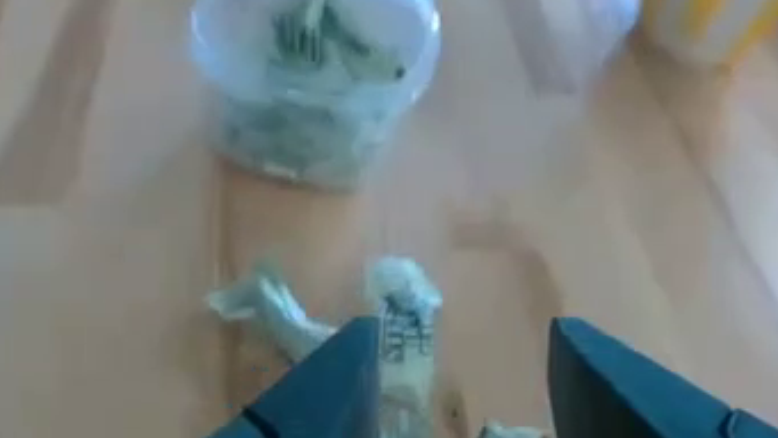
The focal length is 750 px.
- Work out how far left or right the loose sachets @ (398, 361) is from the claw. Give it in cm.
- 1.4 centimeters to the left
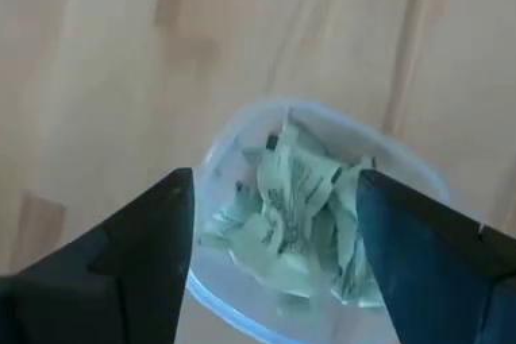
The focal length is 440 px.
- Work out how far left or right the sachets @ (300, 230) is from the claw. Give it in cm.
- 1.2 centimeters to the right
